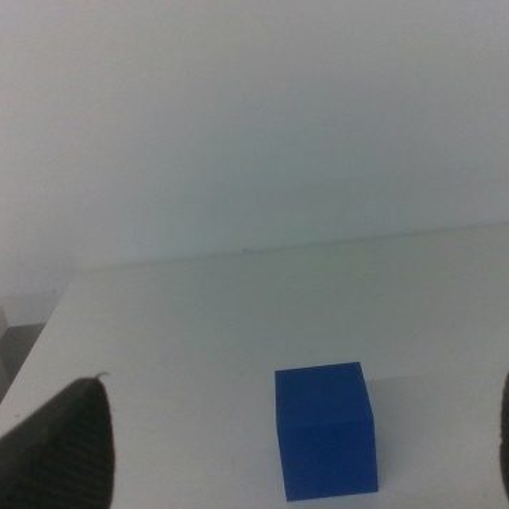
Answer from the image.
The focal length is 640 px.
The TCP must translate sideways to align with the blue cube, by 1.5 centimeters right.
Counting only the direction the gripper points, the blue cube is ahead of the jaw tips by 17.0 centimeters.
In the wrist camera image, pointing straight at the blue cube requires the gripper to move down.
